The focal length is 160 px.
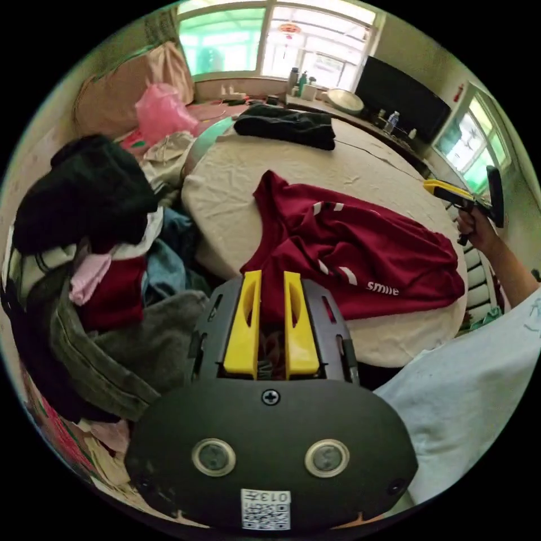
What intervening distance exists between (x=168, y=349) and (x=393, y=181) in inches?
31.29

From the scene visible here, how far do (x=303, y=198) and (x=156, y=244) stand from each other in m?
0.28

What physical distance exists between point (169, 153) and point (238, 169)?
366mm

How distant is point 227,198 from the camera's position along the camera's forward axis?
275 mm

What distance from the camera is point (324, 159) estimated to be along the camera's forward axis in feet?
1.28

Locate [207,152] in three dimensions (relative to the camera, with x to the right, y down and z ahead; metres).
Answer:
(-0.177, -0.331, 0.331)

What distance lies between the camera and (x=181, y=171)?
0.32 meters

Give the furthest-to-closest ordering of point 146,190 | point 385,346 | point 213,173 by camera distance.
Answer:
point 213,173, point 385,346, point 146,190

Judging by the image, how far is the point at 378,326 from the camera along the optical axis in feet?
0.75

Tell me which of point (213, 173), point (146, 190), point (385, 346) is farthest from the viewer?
point (213, 173)

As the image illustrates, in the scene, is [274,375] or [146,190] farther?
[274,375]

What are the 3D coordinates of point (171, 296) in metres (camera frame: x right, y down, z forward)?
(-0.119, 0.025, 0.161)

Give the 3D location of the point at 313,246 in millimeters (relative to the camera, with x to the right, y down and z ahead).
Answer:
(62, -44, 238)

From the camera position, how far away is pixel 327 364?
2.46 inches

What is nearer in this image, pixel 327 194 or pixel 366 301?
pixel 366 301

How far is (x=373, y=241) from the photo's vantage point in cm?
26.3

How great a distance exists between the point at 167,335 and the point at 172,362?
0.03 m

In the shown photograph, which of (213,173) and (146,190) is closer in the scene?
(146,190)

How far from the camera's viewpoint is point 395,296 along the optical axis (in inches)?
9.61

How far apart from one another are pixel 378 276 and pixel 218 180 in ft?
1.21

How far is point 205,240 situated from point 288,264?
0.469ft

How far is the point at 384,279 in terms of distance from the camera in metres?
0.24

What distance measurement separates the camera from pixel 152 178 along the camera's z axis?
0.34 meters
